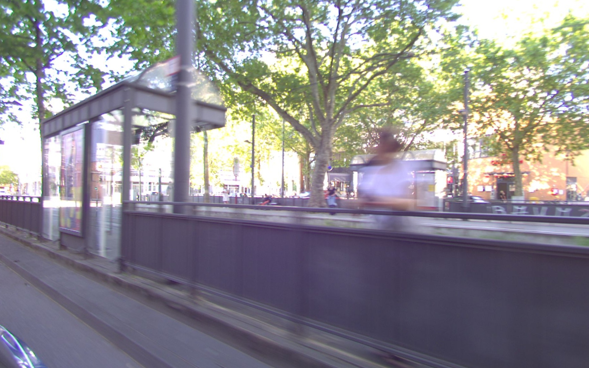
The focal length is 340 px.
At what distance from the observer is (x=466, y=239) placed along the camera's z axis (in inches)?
303

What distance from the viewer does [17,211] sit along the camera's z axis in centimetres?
874

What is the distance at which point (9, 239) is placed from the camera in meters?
8.50

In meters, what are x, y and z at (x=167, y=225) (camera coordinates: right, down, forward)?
(-5.23, 1.65, 13.70)

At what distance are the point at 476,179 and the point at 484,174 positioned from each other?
64.2 inches

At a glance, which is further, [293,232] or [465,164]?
[465,164]

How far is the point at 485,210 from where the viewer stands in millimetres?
1742

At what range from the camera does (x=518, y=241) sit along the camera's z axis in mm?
9443

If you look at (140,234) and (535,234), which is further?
(535,234)

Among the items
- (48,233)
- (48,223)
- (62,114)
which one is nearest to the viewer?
(62,114)

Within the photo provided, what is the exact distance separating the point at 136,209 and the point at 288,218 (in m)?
11.3

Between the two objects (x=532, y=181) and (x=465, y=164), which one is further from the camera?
(x=532, y=181)

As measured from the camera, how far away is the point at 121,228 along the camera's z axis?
953cm

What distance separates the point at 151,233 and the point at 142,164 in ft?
80.2

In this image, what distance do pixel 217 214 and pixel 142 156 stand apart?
1587 centimetres

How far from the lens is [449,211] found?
1.81m

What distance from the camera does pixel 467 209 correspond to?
182 centimetres

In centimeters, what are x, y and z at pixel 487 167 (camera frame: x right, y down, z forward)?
(2752, -235, 4832)

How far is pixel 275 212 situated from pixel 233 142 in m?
29.2

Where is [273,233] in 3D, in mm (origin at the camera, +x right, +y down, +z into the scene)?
(-702, 1568, 10830)

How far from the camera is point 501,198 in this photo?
1438 centimetres

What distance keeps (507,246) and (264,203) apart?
315 inches

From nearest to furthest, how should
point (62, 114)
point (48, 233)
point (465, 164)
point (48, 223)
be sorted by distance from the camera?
1. point (62, 114)
2. point (48, 223)
3. point (48, 233)
4. point (465, 164)
